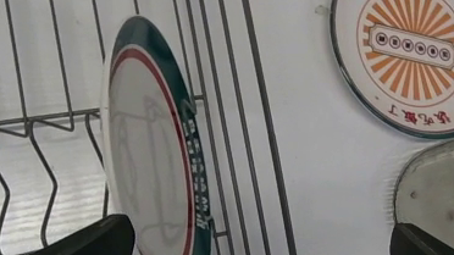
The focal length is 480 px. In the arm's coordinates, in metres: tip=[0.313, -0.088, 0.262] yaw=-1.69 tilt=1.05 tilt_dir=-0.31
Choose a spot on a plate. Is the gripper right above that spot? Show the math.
Plate: pixel (420, 29)
Where the gripper would land: (186, 236)
Gap right in the picture ≈ 0.225 m
Gap up in the picture ≈ 0.203 m
Picture right, in the arm's axes = (cos(yaw), sin(yaw)) = (cos(-1.69), sin(-1.69)) = (-0.119, -0.993)
Picture up, in the arm's axes = (-sin(yaw), cos(yaw)) = (0.993, -0.119)
Move = gap right × picture right + gap up × picture up = 0.225 × (-0.119, -0.993) + 0.203 × (0.993, -0.119) = (0.175, -0.248) m
Target = tip + move = (0.313, -0.088) + (0.175, -0.248) = (0.488, -0.336) m
Length of the move = √(0.175² + (-0.248)²) = 0.304 m
Lined up (within 0.02 m)? 0.304 ≥ 0.02, so no
